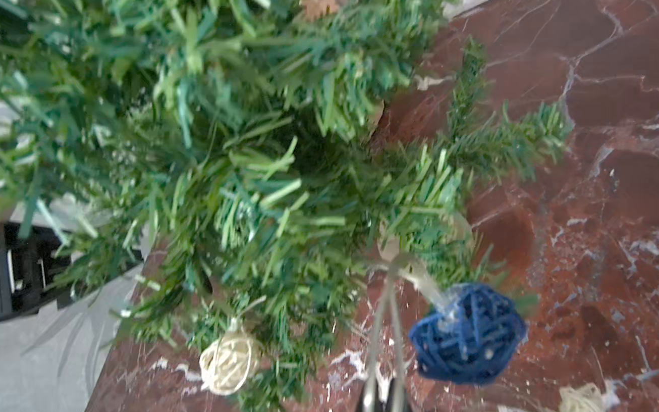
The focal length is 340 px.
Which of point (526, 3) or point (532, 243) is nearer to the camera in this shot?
point (532, 243)

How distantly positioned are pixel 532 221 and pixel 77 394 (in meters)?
0.89

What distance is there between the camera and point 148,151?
0.466ft

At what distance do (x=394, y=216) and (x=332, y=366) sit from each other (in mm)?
274

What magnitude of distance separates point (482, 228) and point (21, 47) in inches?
12.69

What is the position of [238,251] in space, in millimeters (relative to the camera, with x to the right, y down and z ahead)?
(-35, 17, 143)

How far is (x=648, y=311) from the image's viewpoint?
0.21 metres

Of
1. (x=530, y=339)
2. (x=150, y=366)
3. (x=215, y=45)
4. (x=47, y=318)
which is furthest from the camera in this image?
(x=47, y=318)

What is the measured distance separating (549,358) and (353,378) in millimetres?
188

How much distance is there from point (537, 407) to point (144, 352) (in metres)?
0.64

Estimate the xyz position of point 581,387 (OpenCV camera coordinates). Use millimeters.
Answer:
(180, 121, 221)

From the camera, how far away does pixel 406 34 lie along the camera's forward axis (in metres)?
0.12

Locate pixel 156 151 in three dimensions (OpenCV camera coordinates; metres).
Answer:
(-0.065, -0.020, 0.143)

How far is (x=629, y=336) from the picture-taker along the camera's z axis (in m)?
0.21

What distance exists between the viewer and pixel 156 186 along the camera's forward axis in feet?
0.48

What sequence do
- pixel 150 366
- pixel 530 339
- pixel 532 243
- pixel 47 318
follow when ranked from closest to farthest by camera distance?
1. pixel 530 339
2. pixel 532 243
3. pixel 150 366
4. pixel 47 318

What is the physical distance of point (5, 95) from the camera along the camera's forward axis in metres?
0.14

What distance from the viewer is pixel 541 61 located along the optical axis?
340 millimetres

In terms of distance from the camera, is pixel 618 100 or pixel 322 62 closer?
pixel 322 62

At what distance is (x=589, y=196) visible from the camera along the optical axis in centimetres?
26.0

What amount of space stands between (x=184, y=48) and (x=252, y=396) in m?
0.16

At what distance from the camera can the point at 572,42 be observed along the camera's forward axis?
0.32 metres
